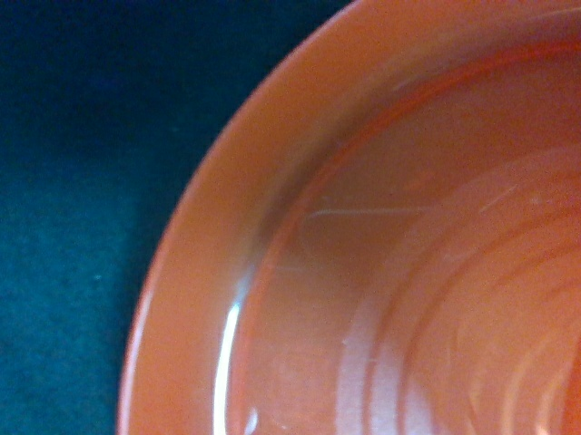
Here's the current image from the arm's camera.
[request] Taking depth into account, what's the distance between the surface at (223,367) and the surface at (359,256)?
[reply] around 3.5 cm
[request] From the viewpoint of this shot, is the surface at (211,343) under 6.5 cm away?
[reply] no
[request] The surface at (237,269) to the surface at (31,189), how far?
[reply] around 4.6 cm
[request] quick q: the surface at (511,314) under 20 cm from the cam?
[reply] yes
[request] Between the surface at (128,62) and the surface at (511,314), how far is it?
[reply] around 9.2 cm
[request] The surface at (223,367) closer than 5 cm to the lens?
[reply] no
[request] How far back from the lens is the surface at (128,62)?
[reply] around 11.4 cm
